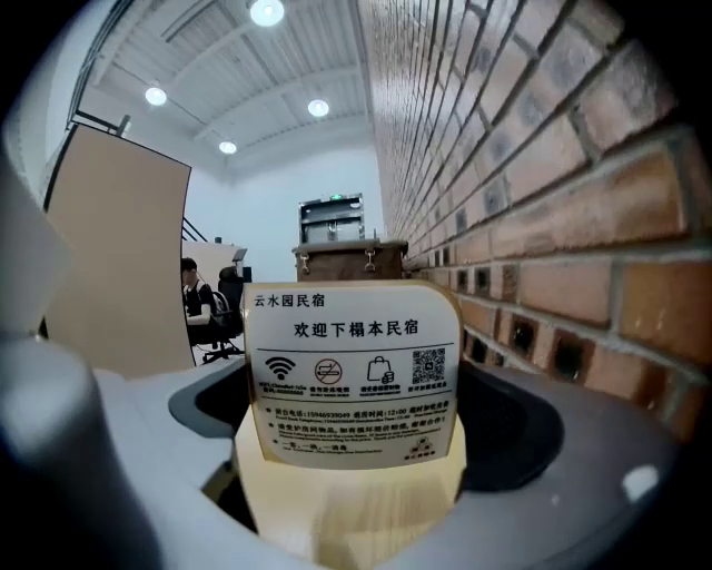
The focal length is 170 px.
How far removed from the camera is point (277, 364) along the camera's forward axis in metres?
0.080

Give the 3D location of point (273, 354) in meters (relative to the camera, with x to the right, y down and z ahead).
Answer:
(-0.044, 0.038, 0.081)

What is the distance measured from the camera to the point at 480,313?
25.5cm

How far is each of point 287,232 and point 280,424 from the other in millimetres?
5378

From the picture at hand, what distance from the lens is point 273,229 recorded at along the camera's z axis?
4.833 m

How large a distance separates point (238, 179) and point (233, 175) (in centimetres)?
42.9

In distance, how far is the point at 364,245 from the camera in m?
0.529

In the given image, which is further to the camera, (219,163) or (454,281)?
(219,163)

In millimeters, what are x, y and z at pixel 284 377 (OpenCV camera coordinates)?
(-38, 51, 79)

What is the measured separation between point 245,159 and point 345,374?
24.934 feet

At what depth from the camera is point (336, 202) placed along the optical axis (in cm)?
460.4

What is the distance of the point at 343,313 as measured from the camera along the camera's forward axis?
0.273ft

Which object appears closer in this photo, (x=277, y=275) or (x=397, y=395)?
(x=397, y=395)

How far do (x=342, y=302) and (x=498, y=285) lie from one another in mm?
248

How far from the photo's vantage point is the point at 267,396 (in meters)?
0.077

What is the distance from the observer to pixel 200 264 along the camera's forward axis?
2.499 meters

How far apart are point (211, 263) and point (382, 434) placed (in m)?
3.929

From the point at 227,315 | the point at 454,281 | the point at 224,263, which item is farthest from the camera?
the point at 224,263

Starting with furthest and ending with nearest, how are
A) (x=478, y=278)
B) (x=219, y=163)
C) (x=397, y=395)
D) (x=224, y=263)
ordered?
(x=219, y=163), (x=224, y=263), (x=478, y=278), (x=397, y=395)

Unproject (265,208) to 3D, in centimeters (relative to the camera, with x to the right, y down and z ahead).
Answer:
(-289.0, -240.2, 479.3)

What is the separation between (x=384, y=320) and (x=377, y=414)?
52mm

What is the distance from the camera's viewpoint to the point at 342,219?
465.6 cm
